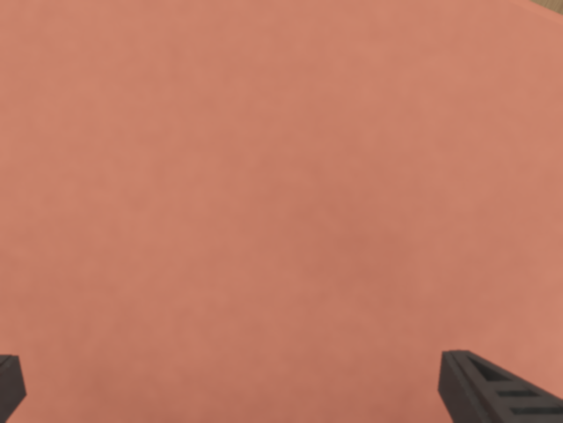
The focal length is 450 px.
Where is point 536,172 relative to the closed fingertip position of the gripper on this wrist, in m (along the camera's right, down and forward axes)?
(0.061, -0.040, 0.000)

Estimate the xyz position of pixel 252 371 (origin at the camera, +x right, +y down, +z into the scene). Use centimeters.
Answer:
(-0.7, 3.7, 10.5)

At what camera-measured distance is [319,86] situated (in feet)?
0.281

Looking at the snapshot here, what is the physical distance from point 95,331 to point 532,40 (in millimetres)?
107

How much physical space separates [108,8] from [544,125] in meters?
0.085

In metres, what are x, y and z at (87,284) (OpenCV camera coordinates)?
(-0.042, 0.016, 0.098)

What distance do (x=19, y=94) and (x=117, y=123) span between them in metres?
0.019

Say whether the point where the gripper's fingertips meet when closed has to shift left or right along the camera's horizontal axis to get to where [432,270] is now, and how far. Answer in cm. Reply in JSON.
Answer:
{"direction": "right", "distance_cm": 4.2}

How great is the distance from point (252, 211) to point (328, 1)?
0.042 metres

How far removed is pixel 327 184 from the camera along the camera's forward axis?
9.2 centimetres

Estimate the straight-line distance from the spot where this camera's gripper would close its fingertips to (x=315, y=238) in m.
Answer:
0.032

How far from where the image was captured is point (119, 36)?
0.083 m

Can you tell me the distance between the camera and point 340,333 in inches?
4.01

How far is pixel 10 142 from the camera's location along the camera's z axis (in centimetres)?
8.9

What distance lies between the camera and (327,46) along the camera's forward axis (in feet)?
0.274

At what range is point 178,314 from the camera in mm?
100

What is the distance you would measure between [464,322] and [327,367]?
0.032 m

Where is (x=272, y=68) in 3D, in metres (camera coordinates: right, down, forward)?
(-0.002, -0.027, 0.085)

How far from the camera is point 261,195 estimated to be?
0.092 m

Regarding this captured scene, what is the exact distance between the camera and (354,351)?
4.06 inches

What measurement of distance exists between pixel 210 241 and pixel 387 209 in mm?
37
